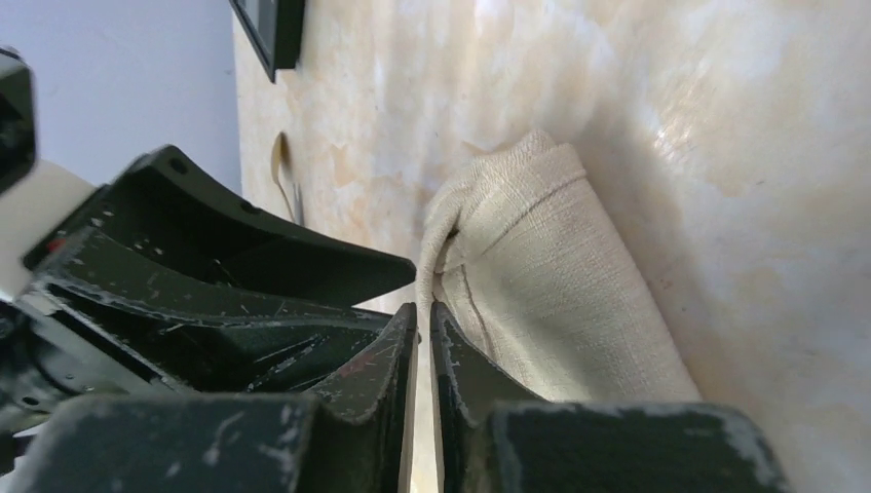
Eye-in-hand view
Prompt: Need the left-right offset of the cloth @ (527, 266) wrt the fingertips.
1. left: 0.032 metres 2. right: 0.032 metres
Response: 2

